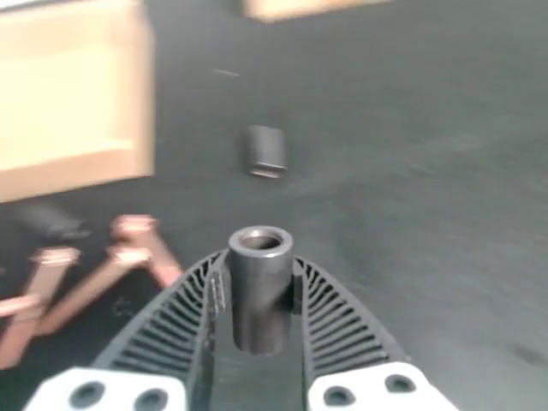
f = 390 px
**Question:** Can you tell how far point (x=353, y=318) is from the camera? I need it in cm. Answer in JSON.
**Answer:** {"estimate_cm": 9.7}

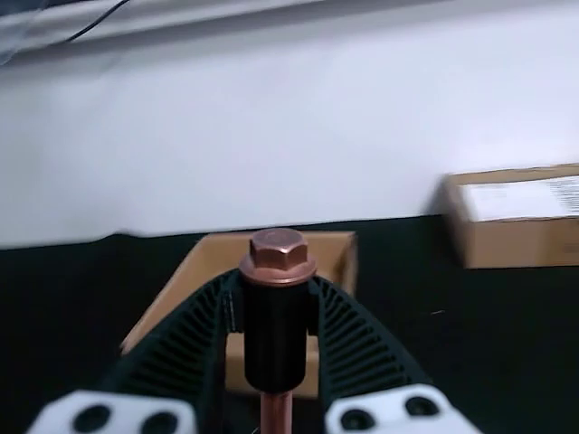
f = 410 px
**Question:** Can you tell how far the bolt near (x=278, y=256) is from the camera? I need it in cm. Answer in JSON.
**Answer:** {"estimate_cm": 11.3}

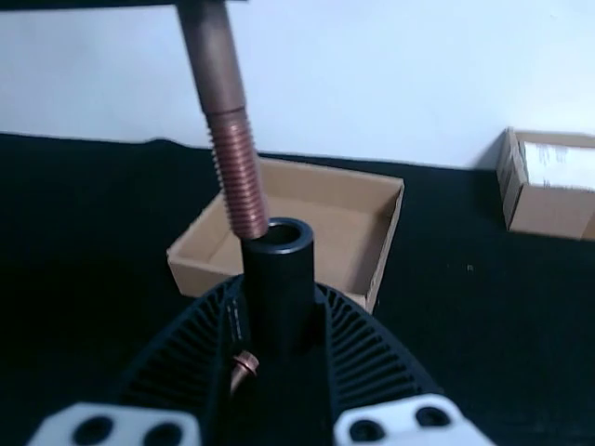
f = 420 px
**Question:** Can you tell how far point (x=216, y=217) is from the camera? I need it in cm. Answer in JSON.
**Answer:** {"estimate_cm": 38.3}

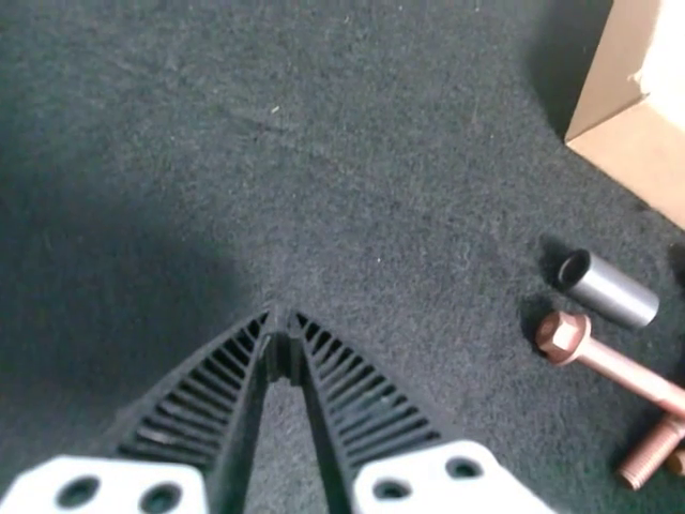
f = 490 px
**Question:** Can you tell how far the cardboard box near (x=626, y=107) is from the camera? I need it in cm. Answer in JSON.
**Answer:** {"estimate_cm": 17.3}

